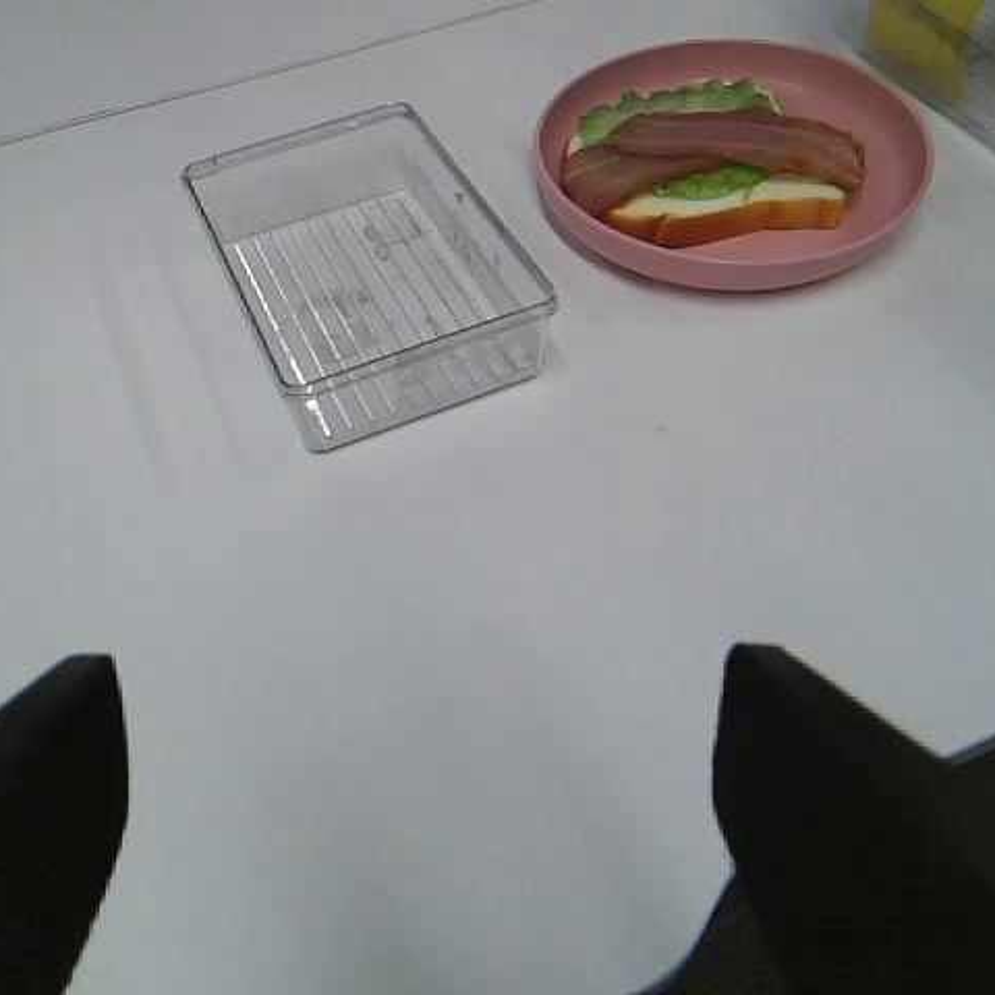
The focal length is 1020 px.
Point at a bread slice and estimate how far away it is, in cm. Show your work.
Pixel: (782, 202)
Endpoints: (611, 226), (843, 197)
Span in pixels = sqrt((843 - 611)**2 + (226 - 197)**2) = 234 px
True span ~ 12.0 cm
Depth = focal length * true span / span in pixels = 1020 * 12.0 / 234 = 52.3 cm
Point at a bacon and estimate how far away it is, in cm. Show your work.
Pixel: (755, 135)
Endpoints: (627, 121), (863, 157)
Span in pixels = sqrt((863 - 627)**2 + (157 - 121)**2) = 239 px
True span ~ 12.7 cm
Depth = focal length * true span / span in pixels = 1020 * 12.7 / 239 = 54.2 cm
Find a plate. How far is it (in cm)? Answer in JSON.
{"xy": [815, 83], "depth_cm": 60.5}
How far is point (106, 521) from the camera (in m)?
0.458
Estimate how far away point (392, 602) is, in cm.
42.0
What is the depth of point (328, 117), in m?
0.661
